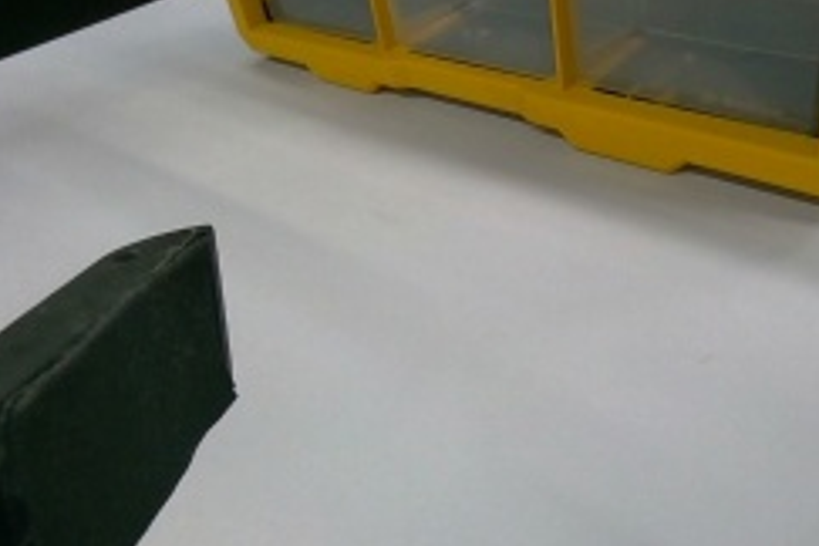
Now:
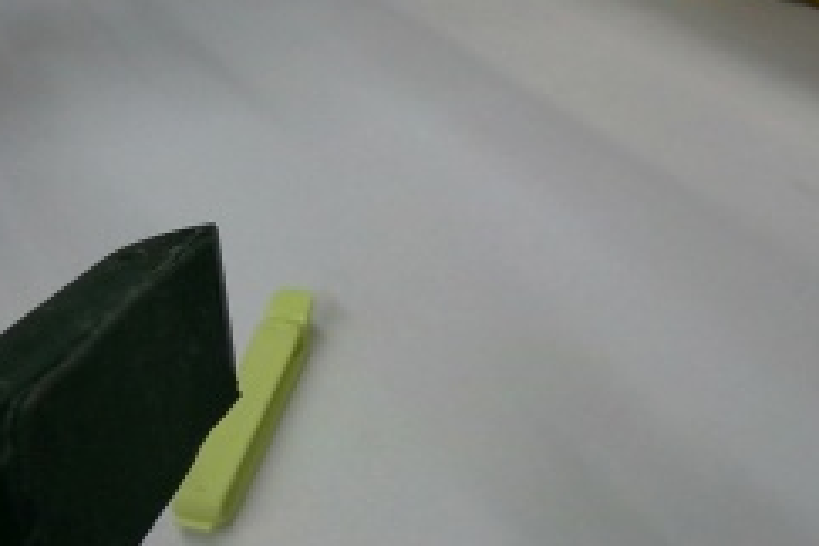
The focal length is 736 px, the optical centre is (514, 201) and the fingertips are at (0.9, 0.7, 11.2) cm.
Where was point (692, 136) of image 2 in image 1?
[311, 196]
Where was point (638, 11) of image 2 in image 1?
[298, 120]
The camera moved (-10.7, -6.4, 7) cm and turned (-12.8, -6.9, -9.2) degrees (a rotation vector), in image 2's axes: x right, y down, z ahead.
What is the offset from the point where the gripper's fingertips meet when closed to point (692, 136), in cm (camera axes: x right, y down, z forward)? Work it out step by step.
Match in image 1: (311, 196)
Lens distortion: small
With the camera's turn undone = (311, 196) rotated by (12.8, 6.9, 9.2) degrees = (416, 5)
Parallax in x = 416 - 692 = -276 px
Pixels from centre = 416 - 514 = -98 px
Depth = (focal length * move right - pixels from centre * move ahead) / parallax = (736 * (-10.7) - (-98) * 7) / (-276) = (-7875.2 - (-686)) / (-276) = -7189.2 / (-276) = 26.0 cm
Right of the camera = (x - centre x) * depth / focal length = (692 - 514) * 26.0 / 736 = 6.3 cm
Down from the camera = (y - centre y) * depth / focal length = (136 - 201) * 26.0 / 736 = -2.3 cm
From the fingertips = (right, down, depth) - fingertips = (6.3, -2.3, 26.0) - (0.9, 0.7, 11.2) = (5.4, -3.0, 14.8) cm
Is that point where the fingertips would close? no
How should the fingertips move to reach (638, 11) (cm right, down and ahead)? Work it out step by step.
Match in image 1: (298, 120)
Lens distortion: small
With the camera's turn undone = (298, 120) rotated by (12.8, 6.9, 9.2) degrees = (412, -77)
Parallax in x = 412 - 638 = -226 px
Pixels from centre = 412 - 514 = -102 px
Depth = (focal length * move right - pixels from centre * move ahead) / parallax = (736 * (-10.7) - (-102) * 7) / (-226) = (-7875.2 - (-714)) / (-226) = -7161.2 / (-226) = 31.7 cm
Right of the camera = (x - centre x) * depth / focal length = (638 - 514) * 31.7 / 736 = 5.3 cm
Down from the camera = (y - centre y) * depth / focal length = (11 - 201) * 31.7 / 736 = -8.2 cm
From the fingertips = (right, down, depth) - fingertips = (5.3, -8.2, 31.7) - (0.9, 0.7, 11.2) = (4.4, -8.9, 20.5) cm
Is that point where the fingertips would close? no
